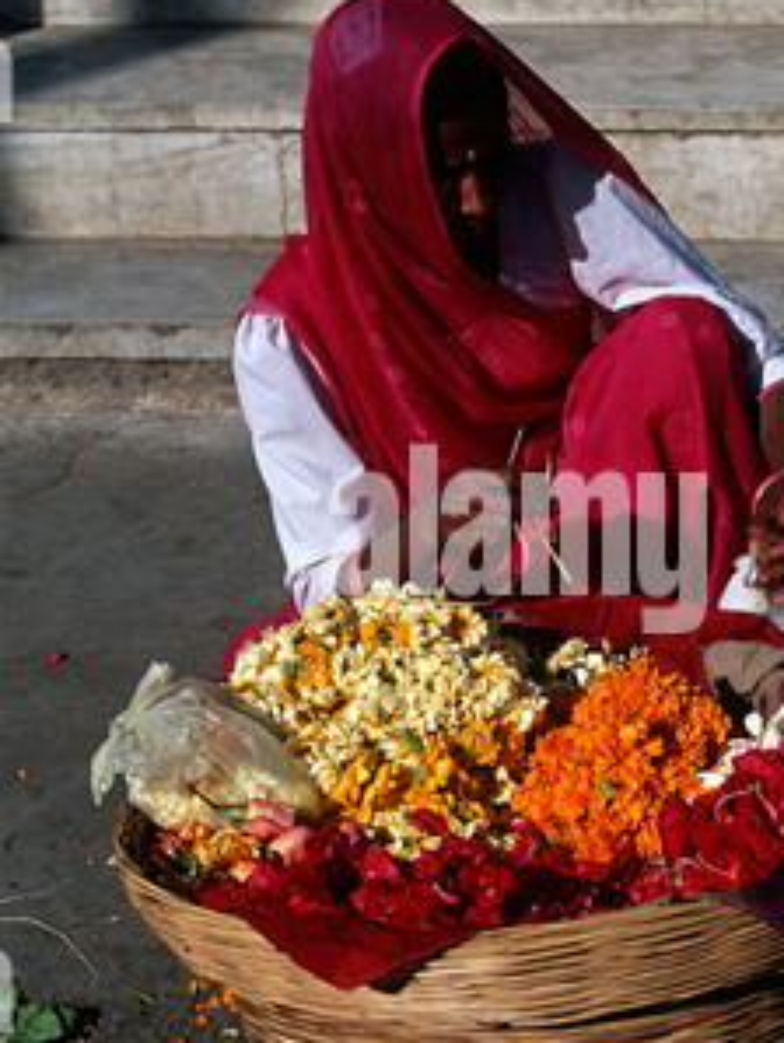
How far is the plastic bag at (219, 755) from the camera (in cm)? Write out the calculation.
Edges: (90, 794), (320, 794)
True size ≈ 31.9 cm
Apparent size = 320 - 90 = 230 px
Focal length ≈ 2020 px
Depth = focal length × true size / apparent size = 2020 × 31.9 / 230 = 280.2 cm
